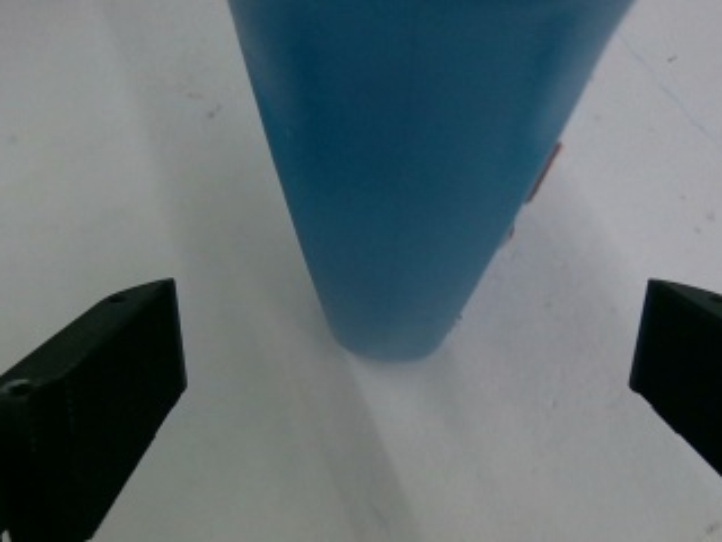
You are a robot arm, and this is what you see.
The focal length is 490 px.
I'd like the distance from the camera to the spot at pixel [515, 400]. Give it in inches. ~6.7 inches
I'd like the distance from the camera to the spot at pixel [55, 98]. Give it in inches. ~8.5 inches
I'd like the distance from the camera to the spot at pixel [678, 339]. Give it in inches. ~3.4 inches
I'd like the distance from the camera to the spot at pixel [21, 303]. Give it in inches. ~7.3 inches
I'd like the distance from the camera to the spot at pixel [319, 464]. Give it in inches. ~6.5 inches
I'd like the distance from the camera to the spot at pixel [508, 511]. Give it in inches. ~6.2 inches
